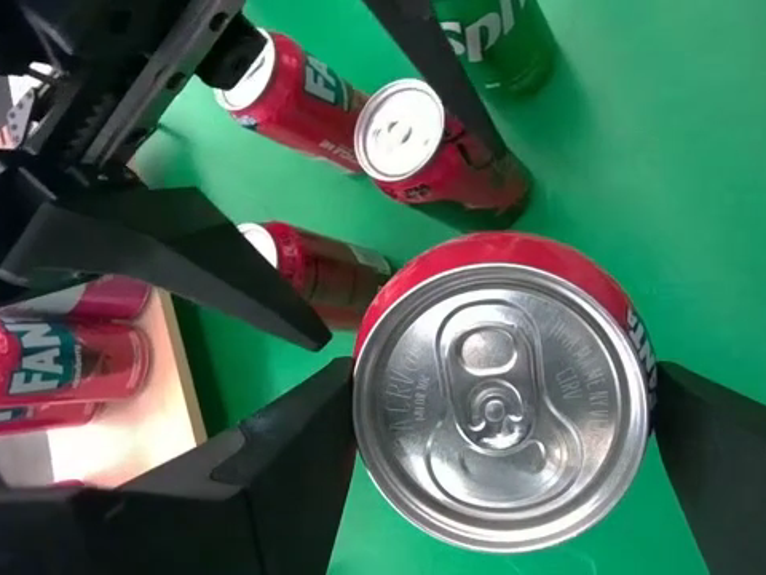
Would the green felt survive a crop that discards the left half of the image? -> Yes.
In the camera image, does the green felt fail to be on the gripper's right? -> No.
